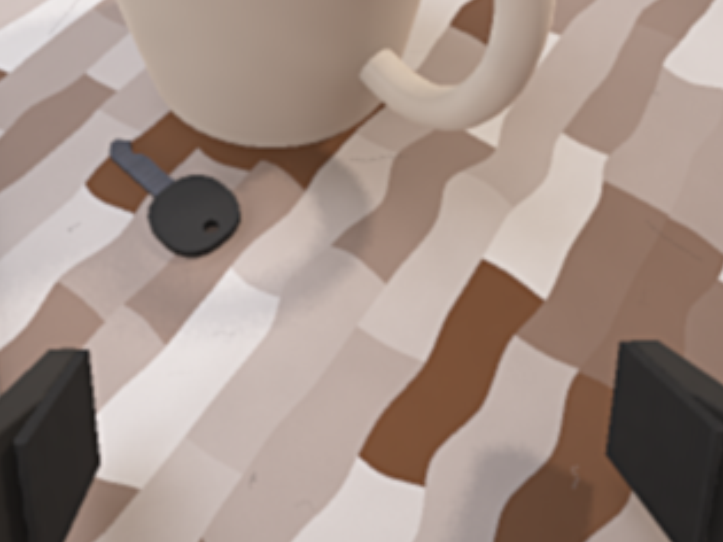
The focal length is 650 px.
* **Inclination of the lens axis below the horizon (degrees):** 62 deg
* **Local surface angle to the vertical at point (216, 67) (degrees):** 5 deg
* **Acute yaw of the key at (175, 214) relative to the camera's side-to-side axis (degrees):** 41 deg
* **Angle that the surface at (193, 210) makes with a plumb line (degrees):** 89 deg
